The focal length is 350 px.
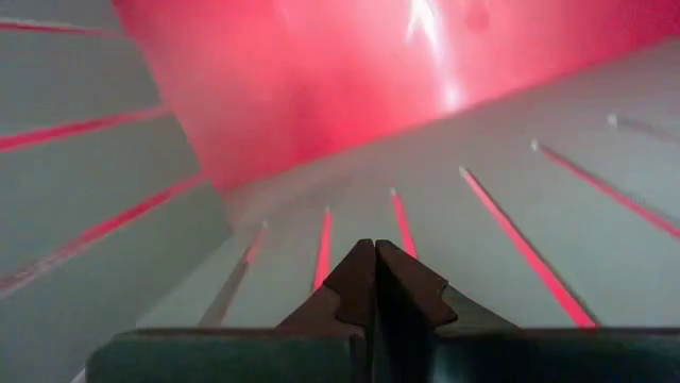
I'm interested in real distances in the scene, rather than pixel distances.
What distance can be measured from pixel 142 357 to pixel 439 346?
4.0 centimetres

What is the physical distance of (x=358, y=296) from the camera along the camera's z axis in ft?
0.23

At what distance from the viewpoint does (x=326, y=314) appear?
0.202 feet

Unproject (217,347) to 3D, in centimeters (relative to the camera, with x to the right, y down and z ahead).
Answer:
(-1.3, 1.6, 3.5)

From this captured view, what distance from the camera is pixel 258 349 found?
3.5 centimetres

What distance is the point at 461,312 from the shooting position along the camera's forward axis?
0.204ft

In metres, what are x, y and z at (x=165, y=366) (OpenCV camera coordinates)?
(-0.019, 0.018, 0.036)

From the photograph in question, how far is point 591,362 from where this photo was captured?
0.116 feet

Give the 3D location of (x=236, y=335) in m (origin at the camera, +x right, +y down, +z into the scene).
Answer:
(-0.011, 0.014, 0.035)

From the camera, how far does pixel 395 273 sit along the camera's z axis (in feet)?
0.26

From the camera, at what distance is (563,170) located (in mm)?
156

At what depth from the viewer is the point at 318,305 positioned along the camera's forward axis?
2.55 inches

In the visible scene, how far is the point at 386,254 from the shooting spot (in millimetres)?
91
